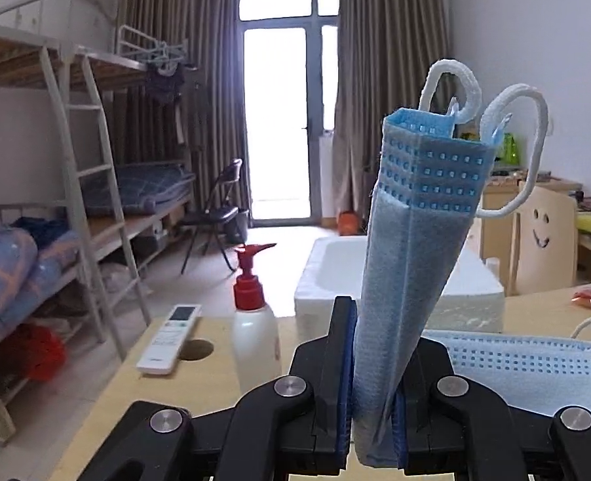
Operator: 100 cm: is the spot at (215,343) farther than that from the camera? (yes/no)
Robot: no
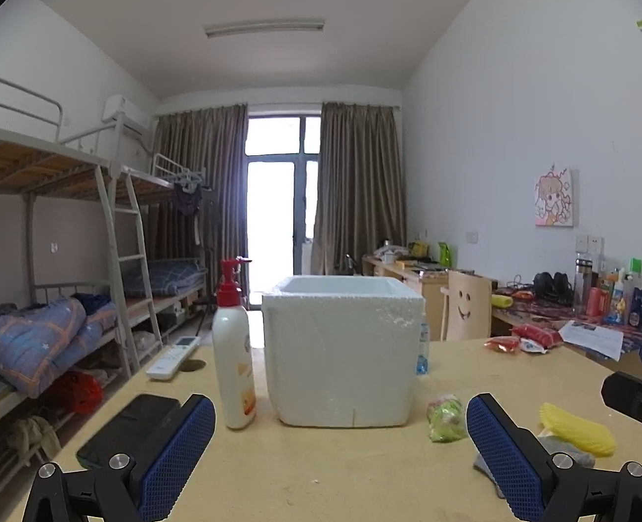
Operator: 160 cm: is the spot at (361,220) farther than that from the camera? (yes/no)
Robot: yes
